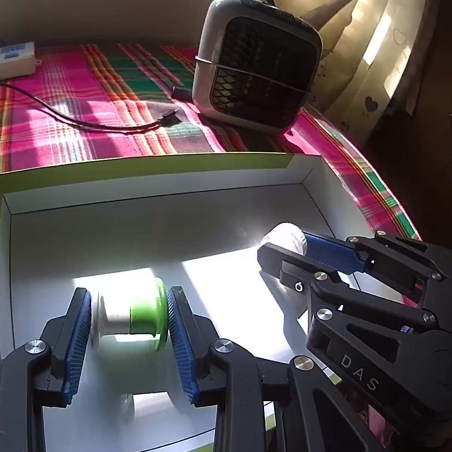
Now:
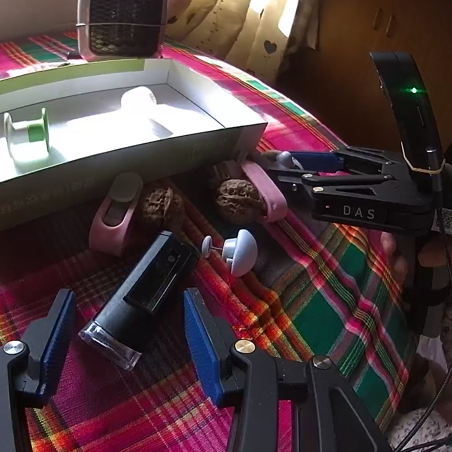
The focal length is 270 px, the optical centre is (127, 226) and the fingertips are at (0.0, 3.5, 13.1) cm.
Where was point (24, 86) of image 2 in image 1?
[122, 174]
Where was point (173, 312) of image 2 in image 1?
out of view
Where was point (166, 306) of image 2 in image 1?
out of view
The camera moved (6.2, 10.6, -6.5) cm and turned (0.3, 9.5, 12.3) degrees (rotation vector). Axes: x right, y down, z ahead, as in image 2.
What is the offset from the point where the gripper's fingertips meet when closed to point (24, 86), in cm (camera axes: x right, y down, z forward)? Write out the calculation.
Same point in image 1: (122, 174)
Lens distortion: too large to triangulate
Depth ≈ 21.5 cm
Right of the camera ≈ -9.7 cm
Down from the camera ≈ -13.1 cm
From the fingertips = (right, down, depth) - fingertips = (-9.7, -13.1, 21.5) - (0.0, 3.5, 13.1) = (-9.7, -16.6, 8.4) cm
Between the fingers? no
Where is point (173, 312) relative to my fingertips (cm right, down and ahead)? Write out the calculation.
Same point in image 1: out of view, so can't triangulate
Depth ≈ 12.9 cm
Right of the camera ≈ 2.3 cm
Down from the camera ≈ 4.3 cm
From the fingertips = (right, down, depth) - fingertips = (2.3, 4.3, 12.9) - (0.0, 3.5, 13.1) = (2.3, 0.8, -0.2) cm
Between the fingers? maybe
